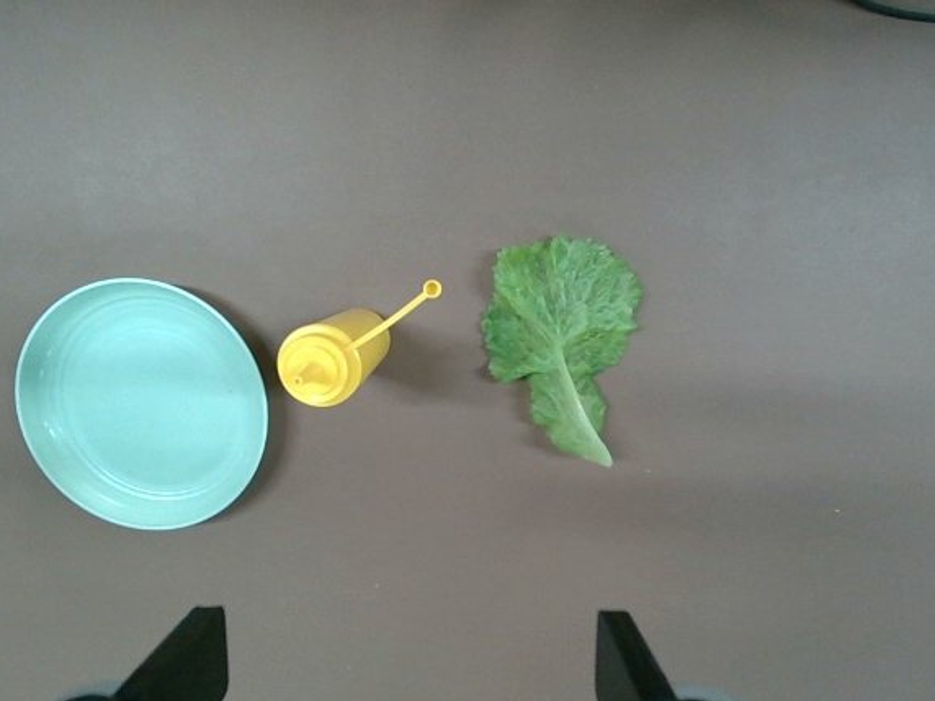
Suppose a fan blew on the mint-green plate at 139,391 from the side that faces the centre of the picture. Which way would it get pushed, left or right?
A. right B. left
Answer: B
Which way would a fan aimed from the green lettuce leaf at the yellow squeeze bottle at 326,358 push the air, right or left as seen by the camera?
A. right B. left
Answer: B
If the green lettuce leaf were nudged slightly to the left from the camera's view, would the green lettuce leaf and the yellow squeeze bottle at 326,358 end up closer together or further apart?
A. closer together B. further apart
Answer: A
